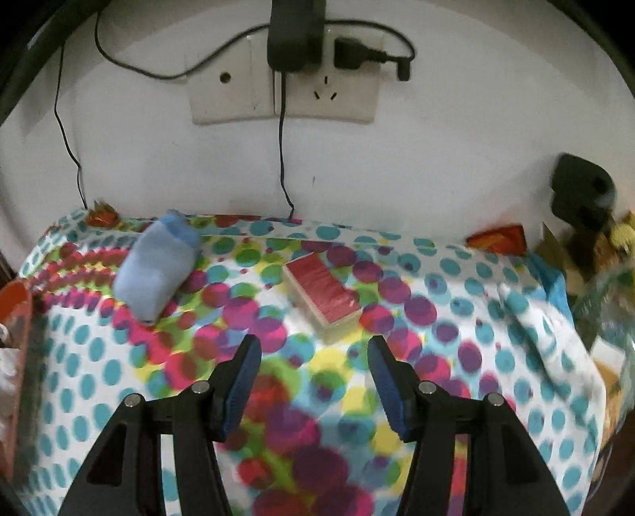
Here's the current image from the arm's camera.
Depth-wise, of the spot at pixel (162, 389) and the spot at pixel (372, 125), the nearer is the spot at pixel (162, 389).
From the lens, the spot at pixel (422, 192) is about 21.4cm away.
The estimated depth of the spot at pixel (146, 382) from the camera is 13.7cm.
Taking depth into account, the spot at pixel (162, 389) and the spot at pixel (422, 192) are 28.1cm apart.
Seen from the camera, the spot at pixel (125, 210) lies at a depth of 27.5cm.
The spot at pixel (483, 288) has a depth from the camera of 19.9cm.
By my estimate, the spot at pixel (131, 195) is 25.5cm from the camera.
